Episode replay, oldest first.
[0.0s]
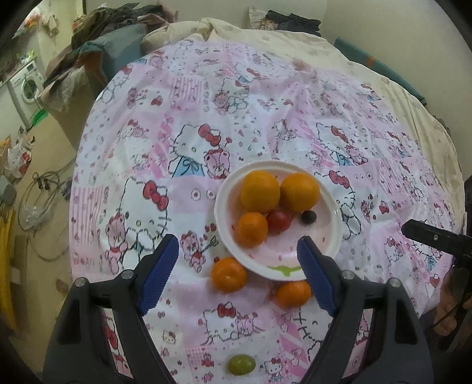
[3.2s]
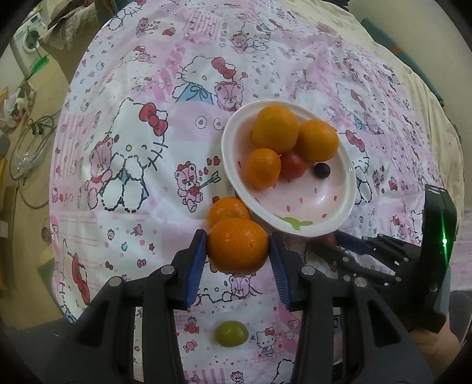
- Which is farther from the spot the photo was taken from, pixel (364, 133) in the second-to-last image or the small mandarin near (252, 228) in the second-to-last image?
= pixel (364, 133) in the second-to-last image
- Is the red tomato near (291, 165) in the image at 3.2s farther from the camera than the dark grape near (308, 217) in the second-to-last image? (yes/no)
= no
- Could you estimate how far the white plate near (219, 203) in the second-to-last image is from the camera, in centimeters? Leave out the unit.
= 24.5
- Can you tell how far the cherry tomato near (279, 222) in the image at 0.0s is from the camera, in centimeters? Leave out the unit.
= 24.1
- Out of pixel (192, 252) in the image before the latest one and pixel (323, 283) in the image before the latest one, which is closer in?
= pixel (323, 283) in the image before the latest one
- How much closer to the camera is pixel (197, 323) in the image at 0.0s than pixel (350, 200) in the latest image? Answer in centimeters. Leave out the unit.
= 4.5
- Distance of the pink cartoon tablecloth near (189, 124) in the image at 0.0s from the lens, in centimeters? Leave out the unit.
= 33.9
